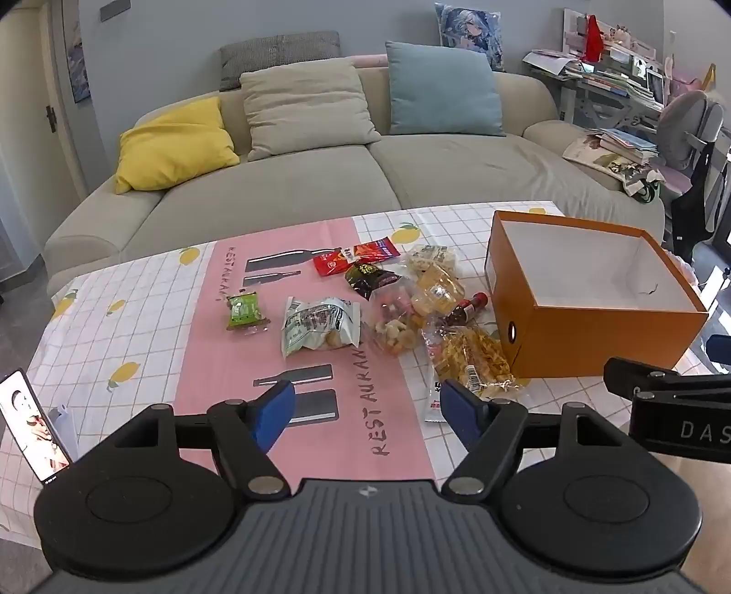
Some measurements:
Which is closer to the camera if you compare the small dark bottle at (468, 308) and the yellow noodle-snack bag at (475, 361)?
the yellow noodle-snack bag
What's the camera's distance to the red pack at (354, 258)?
55.5cm
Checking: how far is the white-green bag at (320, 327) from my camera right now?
41.1cm
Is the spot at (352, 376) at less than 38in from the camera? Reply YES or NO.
YES
